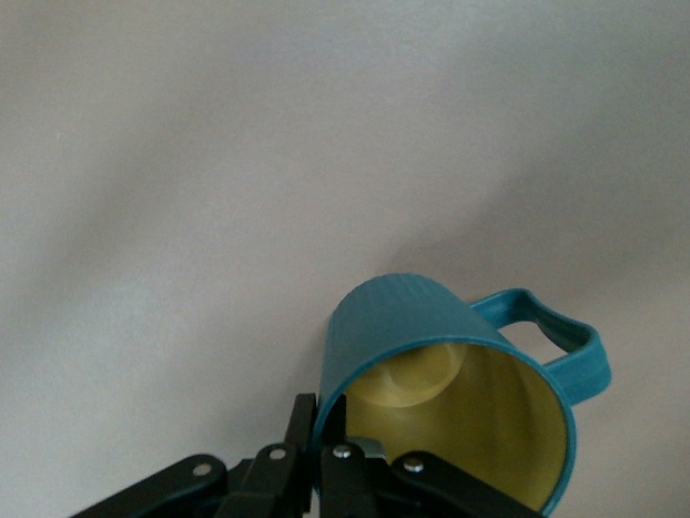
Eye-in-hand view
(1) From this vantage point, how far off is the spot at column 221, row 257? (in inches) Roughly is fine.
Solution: 10 inches
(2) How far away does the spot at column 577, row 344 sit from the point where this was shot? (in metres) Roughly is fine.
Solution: 0.16 metres
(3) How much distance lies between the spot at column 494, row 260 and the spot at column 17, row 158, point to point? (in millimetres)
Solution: 289 millimetres
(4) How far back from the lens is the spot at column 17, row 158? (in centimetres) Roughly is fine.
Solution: 25 centimetres
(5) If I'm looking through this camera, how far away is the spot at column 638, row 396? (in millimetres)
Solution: 269 millimetres
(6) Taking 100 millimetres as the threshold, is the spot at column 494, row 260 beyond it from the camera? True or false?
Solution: True
